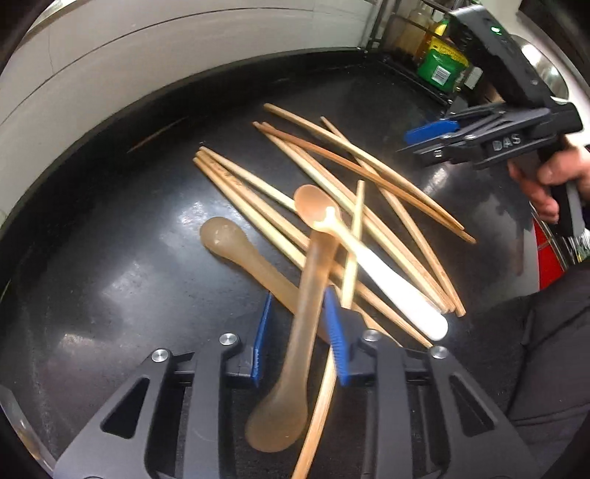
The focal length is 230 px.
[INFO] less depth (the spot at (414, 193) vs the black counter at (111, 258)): the black counter at (111, 258)
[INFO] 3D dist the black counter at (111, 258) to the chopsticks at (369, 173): 21.3 centimeters
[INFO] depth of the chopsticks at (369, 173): 18.1 centimeters
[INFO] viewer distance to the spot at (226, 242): 13.1 centimeters
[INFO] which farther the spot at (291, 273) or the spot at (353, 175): the spot at (353, 175)
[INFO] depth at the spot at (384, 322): 13.1 centimeters
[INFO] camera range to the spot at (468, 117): 13.9 centimeters
